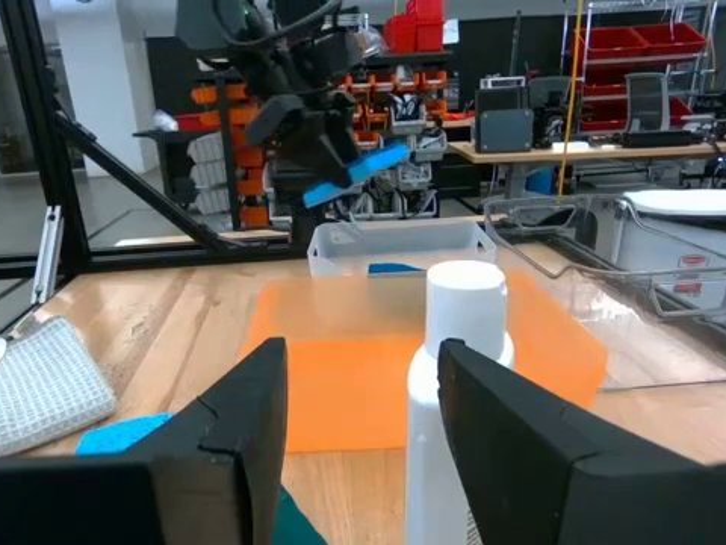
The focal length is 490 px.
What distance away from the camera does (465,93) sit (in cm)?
387.7

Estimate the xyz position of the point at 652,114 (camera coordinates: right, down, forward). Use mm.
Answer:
(1457, -799, 2600)

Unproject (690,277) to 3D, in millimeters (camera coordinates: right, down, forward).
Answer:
(255, 4, 405)

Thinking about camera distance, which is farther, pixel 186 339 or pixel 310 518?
pixel 186 339

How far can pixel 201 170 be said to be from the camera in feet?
9.671

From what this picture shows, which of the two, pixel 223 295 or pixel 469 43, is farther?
pixel 469 43

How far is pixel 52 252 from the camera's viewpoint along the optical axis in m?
0.651

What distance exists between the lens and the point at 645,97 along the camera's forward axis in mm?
2615

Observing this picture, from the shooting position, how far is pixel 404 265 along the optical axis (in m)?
0.547

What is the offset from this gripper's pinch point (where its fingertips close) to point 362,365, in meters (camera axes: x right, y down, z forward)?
(-0.003, 0.041, 0.208)

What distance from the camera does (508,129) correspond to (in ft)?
7.971

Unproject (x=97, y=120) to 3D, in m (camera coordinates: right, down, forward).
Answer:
(-2.426, -1.389, 4.301)

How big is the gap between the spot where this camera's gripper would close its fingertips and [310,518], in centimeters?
22.3

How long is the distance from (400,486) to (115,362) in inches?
12.20

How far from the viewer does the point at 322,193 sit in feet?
1.677

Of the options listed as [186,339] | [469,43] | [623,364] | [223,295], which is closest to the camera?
[623,364]

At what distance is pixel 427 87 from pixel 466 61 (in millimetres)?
1535

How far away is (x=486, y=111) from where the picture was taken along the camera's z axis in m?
2.418

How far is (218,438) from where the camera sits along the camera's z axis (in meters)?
0.062

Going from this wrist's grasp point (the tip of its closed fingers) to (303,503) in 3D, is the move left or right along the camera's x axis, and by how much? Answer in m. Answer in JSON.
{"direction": "left", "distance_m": 0.039}

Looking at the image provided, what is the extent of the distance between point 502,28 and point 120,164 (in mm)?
3742

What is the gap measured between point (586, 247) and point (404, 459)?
54.0 cm

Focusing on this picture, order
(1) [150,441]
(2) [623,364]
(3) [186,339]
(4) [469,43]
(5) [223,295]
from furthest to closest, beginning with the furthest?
(4) [469,43] > (5) [223,295] > (3) [186,339] > (2) [623,364] > (1) [150,441]

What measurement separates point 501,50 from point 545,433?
4.208 metres

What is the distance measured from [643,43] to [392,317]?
3.901 m

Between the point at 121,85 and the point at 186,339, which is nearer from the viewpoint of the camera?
the point at 186,339

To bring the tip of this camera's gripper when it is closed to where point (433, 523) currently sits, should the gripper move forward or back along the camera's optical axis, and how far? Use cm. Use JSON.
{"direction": "forward", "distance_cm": 5.9}
